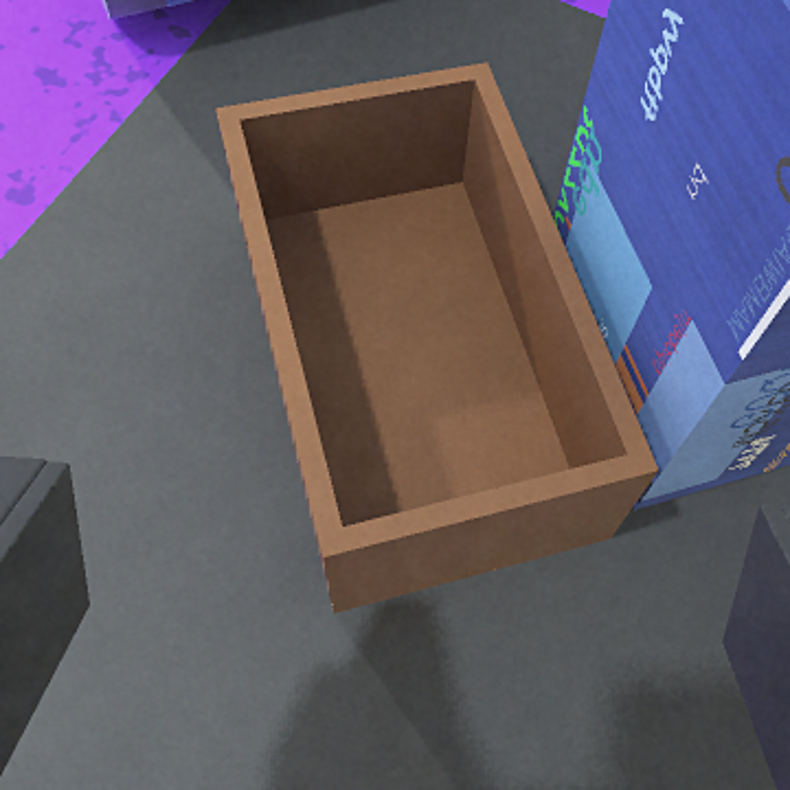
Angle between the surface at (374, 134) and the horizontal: 90°
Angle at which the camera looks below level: 63°
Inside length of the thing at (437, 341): 9.2 cm
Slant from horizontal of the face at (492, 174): 90°
